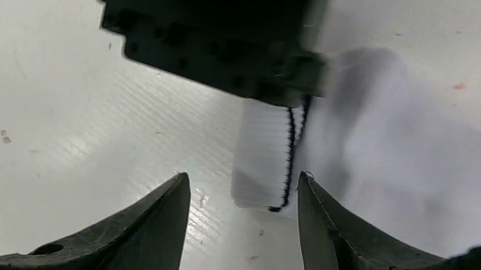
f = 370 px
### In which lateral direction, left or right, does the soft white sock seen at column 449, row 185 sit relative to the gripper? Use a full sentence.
Aligning the TCP with the soft white sock seen at column 449, row 185 requires a shift to the right.

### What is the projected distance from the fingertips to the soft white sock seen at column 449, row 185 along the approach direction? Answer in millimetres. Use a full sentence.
Only counting the approach direction, the soft white sock seen at column 449, row 185 is forward of the fingertip plane by 25 millimeters.

